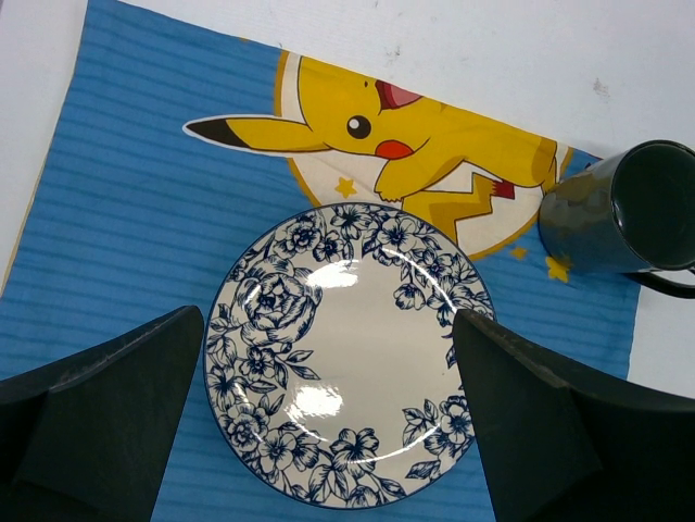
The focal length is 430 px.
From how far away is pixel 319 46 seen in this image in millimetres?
334

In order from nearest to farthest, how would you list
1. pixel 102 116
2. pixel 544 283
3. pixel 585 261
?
pixel 102 116 → pixel 585 261 → pixel 544 283

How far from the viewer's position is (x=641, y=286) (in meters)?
0.371

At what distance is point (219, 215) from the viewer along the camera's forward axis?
308 millimetres

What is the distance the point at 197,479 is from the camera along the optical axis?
0.953 ft

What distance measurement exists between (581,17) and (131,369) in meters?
0.462

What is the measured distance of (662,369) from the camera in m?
0.369

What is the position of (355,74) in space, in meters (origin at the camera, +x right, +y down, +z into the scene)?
(0.010, -0.153, 0.335)

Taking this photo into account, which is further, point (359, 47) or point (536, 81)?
point (536, 81)

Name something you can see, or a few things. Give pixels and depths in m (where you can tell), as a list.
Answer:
- dark mug [624,212]
- blue cartoon placemat [109,196]: 0.294 m
- blue floral plate [348,353]: 0.314 m

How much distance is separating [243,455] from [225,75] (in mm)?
272

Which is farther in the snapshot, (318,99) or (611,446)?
(318,99)

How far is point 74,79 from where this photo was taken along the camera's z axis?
29.4cm

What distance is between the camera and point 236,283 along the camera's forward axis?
0.958ft

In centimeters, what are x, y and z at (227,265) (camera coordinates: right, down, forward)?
(-8.4, -0.1, 30.7)

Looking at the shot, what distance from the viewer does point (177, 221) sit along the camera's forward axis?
30.3 cm

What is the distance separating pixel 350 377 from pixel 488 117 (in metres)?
0.240

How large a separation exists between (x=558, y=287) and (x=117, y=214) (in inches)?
13.70
